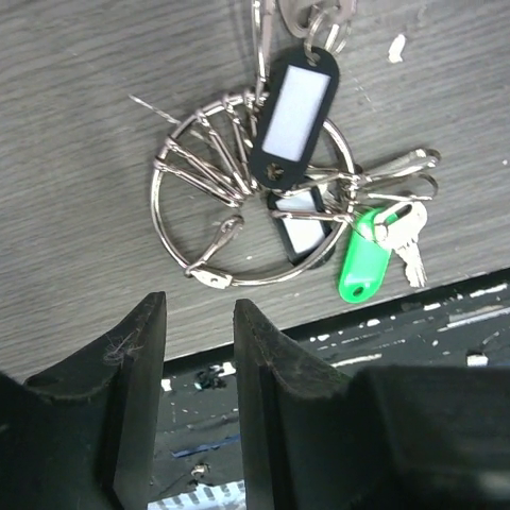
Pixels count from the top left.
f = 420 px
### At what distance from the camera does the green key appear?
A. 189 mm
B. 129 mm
A

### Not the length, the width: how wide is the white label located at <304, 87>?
14 mm

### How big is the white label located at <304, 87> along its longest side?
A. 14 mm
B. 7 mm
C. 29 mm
C

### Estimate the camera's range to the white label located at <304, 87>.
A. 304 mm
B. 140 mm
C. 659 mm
B

